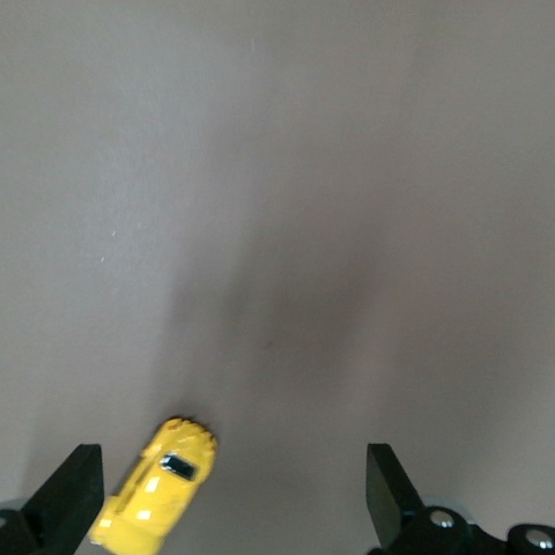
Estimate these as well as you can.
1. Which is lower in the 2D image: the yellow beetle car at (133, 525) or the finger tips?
the yellow beetle car at (133, 525)
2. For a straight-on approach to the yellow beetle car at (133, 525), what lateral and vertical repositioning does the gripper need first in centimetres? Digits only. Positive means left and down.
(7.1, 9.9)
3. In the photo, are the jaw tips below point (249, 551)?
no
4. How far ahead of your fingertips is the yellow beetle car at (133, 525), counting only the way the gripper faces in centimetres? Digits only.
10.5
